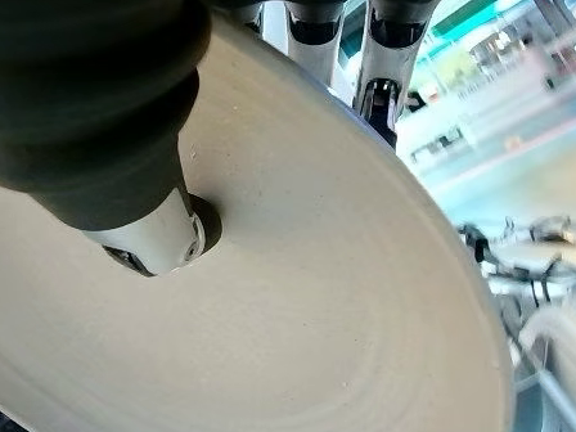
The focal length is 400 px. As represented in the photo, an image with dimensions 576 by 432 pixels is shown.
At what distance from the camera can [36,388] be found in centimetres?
18.4

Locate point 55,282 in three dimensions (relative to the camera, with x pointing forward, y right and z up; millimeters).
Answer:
(166, -99, -28)

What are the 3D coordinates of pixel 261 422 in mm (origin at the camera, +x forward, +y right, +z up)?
(175, -11, -89)

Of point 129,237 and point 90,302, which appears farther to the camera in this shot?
point 90,302

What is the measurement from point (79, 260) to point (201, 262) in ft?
0.19

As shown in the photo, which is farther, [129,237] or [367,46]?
[367,46]

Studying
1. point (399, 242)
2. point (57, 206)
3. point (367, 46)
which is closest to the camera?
point (57, 206)

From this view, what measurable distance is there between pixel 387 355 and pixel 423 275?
1.75 inches

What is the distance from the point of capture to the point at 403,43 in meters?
0.13

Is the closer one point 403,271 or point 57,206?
point 57,206

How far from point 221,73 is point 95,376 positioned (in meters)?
0.17

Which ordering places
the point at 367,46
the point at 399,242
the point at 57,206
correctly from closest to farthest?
1. the point at 57,206
2. the point at 399,242
3. the point at 367,46

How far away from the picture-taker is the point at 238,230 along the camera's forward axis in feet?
0.42

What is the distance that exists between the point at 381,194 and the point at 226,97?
4.0 cm

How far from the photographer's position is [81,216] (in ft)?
0.22

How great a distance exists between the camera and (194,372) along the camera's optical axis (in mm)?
176

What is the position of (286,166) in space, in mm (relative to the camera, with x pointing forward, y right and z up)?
(99, 0, 12)

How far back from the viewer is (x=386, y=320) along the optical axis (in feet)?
0.41

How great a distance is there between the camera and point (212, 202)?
121mm

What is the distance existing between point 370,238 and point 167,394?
13.5cm

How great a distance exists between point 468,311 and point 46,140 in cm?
9.7

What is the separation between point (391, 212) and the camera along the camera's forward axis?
92mm

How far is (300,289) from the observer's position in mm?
136
